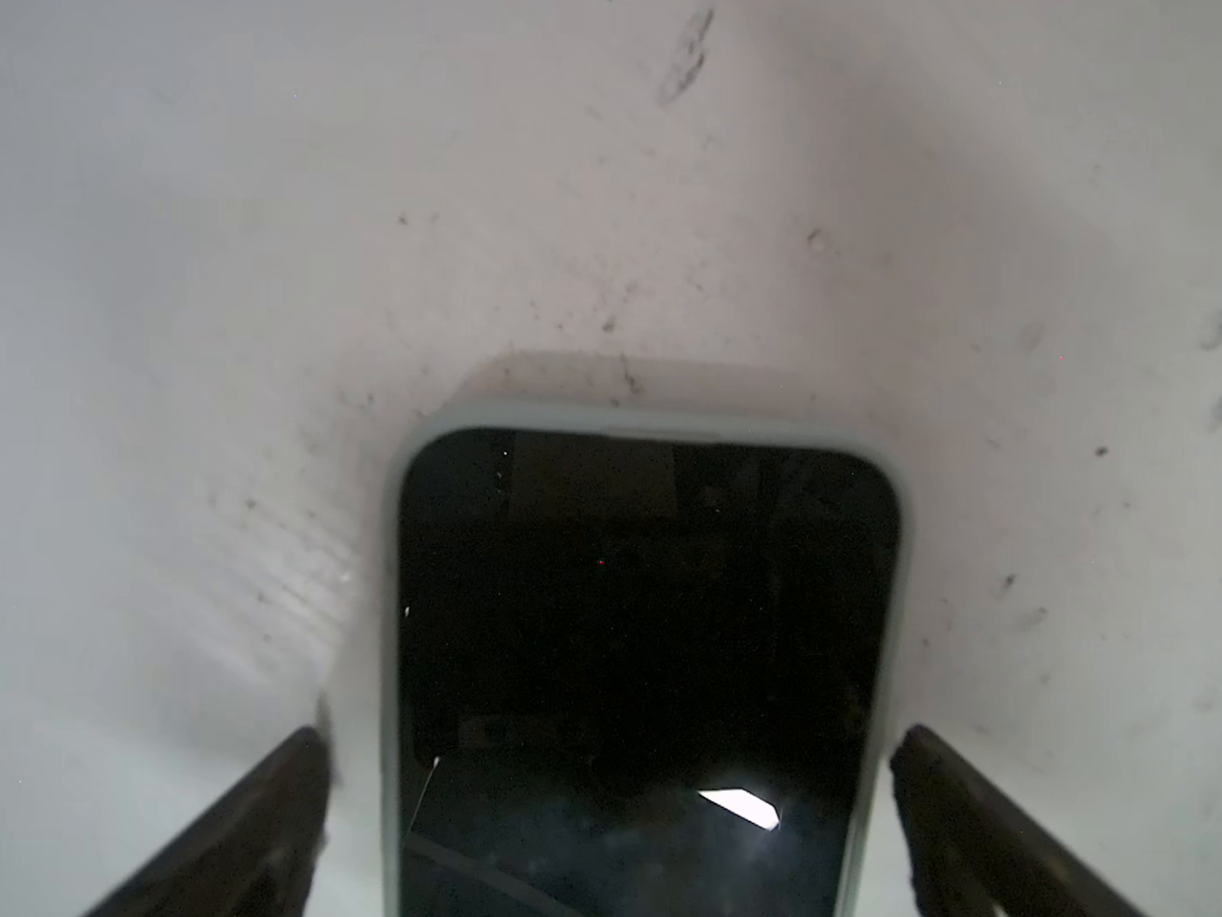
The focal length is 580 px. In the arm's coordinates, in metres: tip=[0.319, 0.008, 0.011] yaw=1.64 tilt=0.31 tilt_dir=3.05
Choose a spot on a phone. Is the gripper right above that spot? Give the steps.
Phone: pixel (643, 636)
Where the gripper would land: (602, 760)
Offset right in the picture ≈ 0.006 m
Offset up in the picture ≈ 0.023 m
Picture right, in the arm's axes = (cos(yaw), sin(yaw)) = (cos(1.64), sin(1.64)) = (-0.069, 0.998)
Picture up, in the arm's axes = (-sin(yaw), cos(yaw)) = (-0.998, -0.069)
Move = offset right × picture right + offset up × picture up = 0.006 × (-0.069, 0.998) + 0.023 × (-0.998, -0.069) = (-0.023, 0.004) m
New position = tip + move = (0.319, 0.008) + (-0.023, 0.004) = (0.296, 0.012) m
Length of the move = √((-0.023)² + 0.004²) = 0.023 m
Lined up (within 0.02 m)? 0.023 ≥ 0.02, so no
